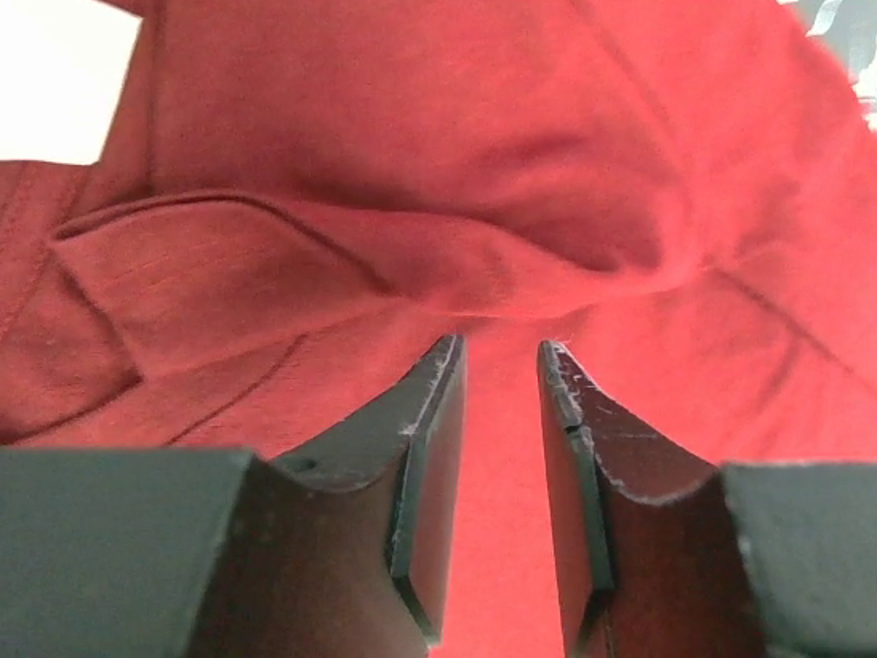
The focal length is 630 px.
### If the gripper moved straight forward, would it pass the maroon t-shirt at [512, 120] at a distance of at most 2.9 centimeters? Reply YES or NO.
YES

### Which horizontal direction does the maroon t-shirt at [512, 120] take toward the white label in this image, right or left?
left

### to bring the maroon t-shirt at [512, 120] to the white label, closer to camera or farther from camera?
closer

